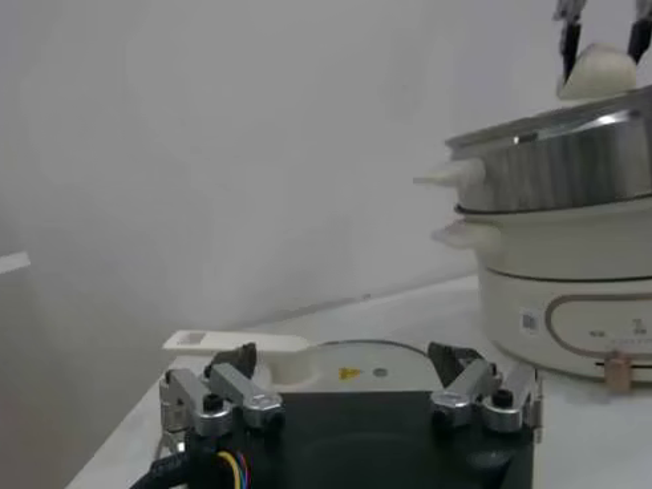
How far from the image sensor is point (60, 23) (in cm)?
68.9

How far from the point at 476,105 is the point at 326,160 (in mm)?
254

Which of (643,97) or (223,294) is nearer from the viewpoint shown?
(643,97)

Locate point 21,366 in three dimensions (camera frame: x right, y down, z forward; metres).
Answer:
(-0.572, 0.228, 0.804)

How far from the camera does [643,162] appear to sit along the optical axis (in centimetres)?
29.8

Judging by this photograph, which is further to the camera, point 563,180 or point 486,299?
point 486,299

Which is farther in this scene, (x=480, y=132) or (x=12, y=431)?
(x=12, y=431)

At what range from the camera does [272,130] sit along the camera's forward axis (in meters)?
0.714

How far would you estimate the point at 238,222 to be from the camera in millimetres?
744

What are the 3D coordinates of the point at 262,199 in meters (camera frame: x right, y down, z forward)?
(-0.108, -0.075, 0.736)

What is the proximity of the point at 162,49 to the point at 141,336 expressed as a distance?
494mm

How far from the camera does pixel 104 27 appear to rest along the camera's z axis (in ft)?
2.260

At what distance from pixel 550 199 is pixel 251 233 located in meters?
0.507

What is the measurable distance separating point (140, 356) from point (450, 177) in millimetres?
658

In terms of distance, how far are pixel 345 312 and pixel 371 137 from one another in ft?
0.939

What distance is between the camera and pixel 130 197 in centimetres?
74.1

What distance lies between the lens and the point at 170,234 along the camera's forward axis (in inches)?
29.57

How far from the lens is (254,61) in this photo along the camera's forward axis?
694 mm

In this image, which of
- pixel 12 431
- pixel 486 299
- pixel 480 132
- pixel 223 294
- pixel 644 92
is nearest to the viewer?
pixel 644 92

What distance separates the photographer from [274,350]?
41.4 cm

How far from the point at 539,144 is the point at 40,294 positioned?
82.9 centimetres

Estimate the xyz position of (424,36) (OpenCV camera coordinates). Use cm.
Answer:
(15.3, -32.3, 68.0)

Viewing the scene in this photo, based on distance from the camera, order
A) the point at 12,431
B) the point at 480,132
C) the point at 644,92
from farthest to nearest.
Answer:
1. the point at 12,431
2. the point at 480,132
3. the point at 644,92
